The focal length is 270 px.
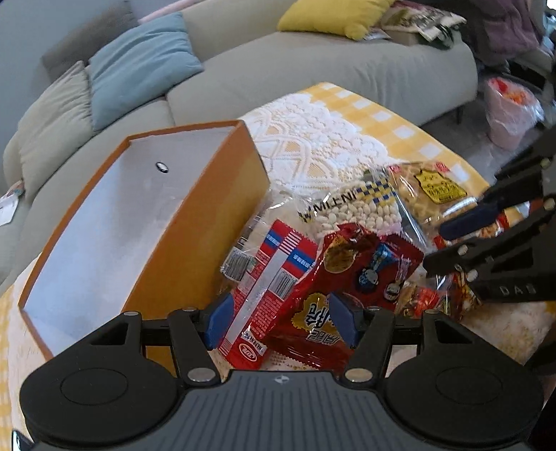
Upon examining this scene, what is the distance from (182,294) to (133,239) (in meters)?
0.218

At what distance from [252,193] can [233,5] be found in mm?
1097

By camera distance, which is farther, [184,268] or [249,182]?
[249,182]

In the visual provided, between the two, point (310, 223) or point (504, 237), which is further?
point (310, 223)

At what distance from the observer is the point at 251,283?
0.223 m

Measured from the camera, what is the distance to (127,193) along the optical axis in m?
0.356

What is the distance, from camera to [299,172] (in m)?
0.357

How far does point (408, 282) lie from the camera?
0.193m

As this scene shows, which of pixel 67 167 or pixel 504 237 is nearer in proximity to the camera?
pixel 504 237

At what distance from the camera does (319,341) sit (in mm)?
179

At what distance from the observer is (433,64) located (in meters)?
0.612

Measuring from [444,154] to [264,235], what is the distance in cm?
27.4

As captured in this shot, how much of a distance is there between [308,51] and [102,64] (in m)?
0.778

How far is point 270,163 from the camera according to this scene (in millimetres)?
385

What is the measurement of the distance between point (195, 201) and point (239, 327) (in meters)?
0.115

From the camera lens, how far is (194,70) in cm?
74.5

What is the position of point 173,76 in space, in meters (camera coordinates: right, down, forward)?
(-0.342, -0.489, 0.731)

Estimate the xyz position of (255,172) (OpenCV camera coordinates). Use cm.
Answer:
(-2.4, -5.7, 28.8)

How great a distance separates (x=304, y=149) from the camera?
38.2cm

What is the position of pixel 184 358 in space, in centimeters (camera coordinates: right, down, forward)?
(-2.7, 3.8, 6.6)

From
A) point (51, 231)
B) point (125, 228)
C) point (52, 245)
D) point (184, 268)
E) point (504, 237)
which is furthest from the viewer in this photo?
point (51, 231)

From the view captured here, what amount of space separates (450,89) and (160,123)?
3.007 feet

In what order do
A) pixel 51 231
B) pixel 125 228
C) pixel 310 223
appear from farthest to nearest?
pixel 51 231, pixel 125 228, pixel 310 223
